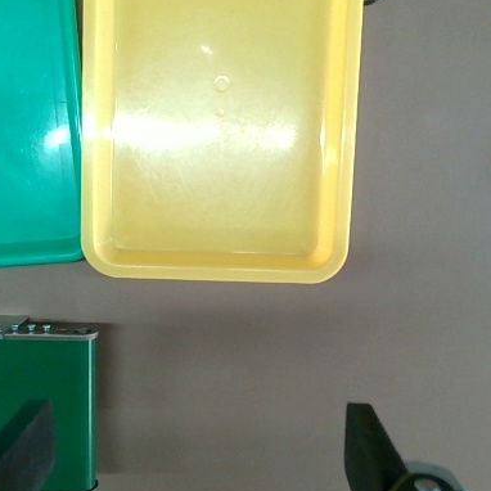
- How much approach distance remains between the fingertips and the yellow tray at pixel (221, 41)? [inches]
- 14.2 inches
- What is the up/down distance the TCP must travel in the tool frame to align with the yellow tray? [inches]
- 8.4 inches up
